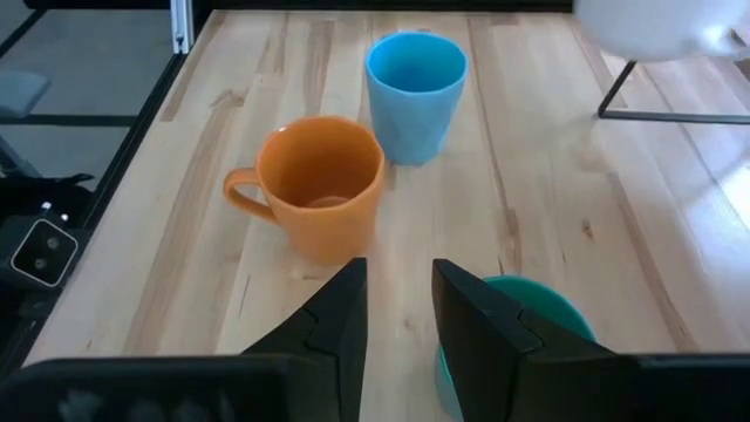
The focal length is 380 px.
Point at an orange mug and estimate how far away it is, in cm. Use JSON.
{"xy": [319, 170], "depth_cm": 30.8}
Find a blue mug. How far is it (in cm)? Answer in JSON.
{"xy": [417, 65], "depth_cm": 35.7}
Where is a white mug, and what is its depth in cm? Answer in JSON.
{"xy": [645, 29], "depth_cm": 21.4}
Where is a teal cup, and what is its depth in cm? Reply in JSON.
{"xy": [530, 292], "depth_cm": 20.5}
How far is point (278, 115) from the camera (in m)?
0.422
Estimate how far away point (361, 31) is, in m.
0.514
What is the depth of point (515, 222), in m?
0.341
